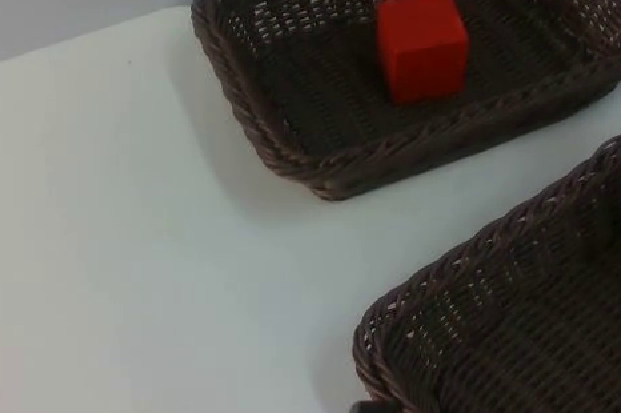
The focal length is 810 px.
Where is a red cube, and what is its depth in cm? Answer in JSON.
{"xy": [424, 41], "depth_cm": 52.6}
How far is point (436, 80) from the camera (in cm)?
55.1
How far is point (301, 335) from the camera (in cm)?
49.1
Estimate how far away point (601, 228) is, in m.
0.49
